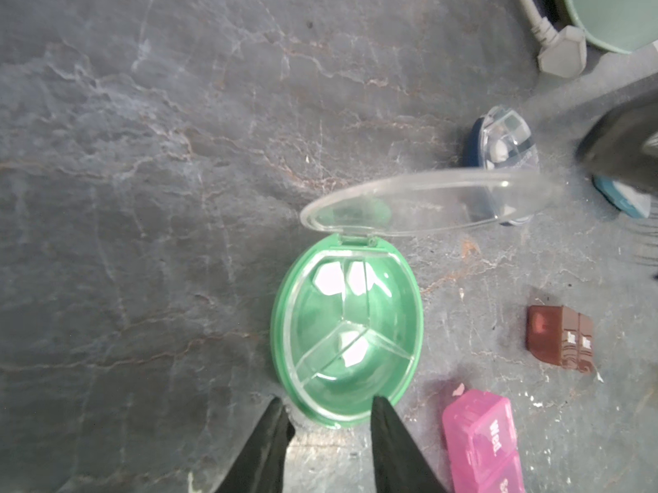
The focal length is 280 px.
In this photo, of the spot at pixel (150, 315) and the spot at pixel (242, 100), the more distant one is the spot at pixel (242, 100).
Between the spot at pixel (122, 103) and the spot at pixel (322, 130), the distance is 7.7 centimeters.
The spot at pixel (212, 63) lies at roughly 10.9 centimeters from the camera.
The spot at pixel (210, 112) appears at a camera distance of 10.8 centimeters.
Measured from the camera, the closer of the spot at pixel (322, 130) and the spot at pixel (191, 358) is the spot at pixel (191, 358).
Relative to the camera, the spot at pixel (122, 103) sits at a depth of 9.3 centimeters.
Measured point to point, the spot at pixel (150, 315) and the spot at pixel (242, 100) are 8.4 centimeters apart.
